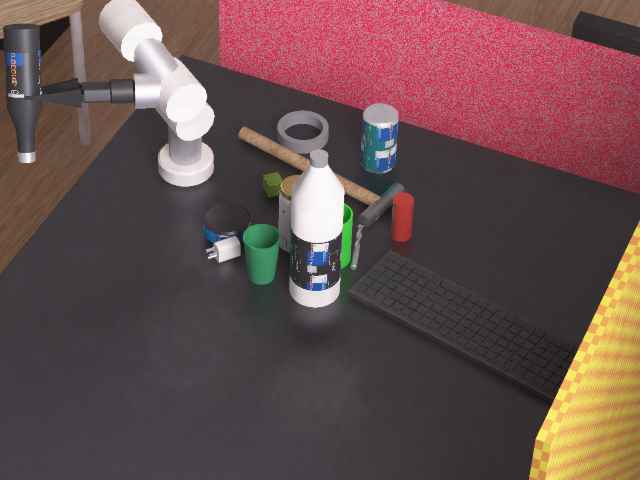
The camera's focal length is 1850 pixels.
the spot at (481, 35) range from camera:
3.60 metres
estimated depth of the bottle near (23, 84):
3.09 metres
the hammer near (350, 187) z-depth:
3.39 metres
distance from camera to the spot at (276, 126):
3.55 metres
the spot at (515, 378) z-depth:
3.08 metres
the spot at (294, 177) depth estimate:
3.23 metres
